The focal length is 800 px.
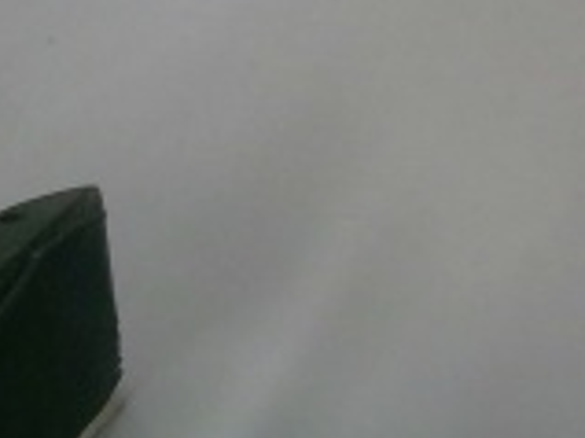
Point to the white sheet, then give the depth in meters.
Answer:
(435, 64), 0.237 meters

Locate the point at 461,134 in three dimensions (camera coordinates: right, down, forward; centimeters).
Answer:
(5.0, -2.5, 23.0)

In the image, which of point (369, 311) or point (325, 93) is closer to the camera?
point (369, 311)

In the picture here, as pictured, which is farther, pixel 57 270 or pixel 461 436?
pixel 461 436

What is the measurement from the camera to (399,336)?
0.207 m

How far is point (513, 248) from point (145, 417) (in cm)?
10.5

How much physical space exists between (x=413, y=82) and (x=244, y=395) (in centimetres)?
10.2

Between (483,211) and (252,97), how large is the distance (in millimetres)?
73

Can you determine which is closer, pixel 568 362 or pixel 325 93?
pixel 568 362

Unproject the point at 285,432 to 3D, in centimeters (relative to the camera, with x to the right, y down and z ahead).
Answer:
(-0.1, 5.1, 19.7)

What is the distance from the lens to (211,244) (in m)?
0.211

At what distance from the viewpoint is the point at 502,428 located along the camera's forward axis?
201 mm

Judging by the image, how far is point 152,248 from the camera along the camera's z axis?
0.689ft

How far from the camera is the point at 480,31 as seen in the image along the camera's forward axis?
0.242m

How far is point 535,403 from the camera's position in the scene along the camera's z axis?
0.204 m

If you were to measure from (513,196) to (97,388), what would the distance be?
0.161 metres

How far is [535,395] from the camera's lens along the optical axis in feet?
0.671

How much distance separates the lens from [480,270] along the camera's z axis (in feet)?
0.706
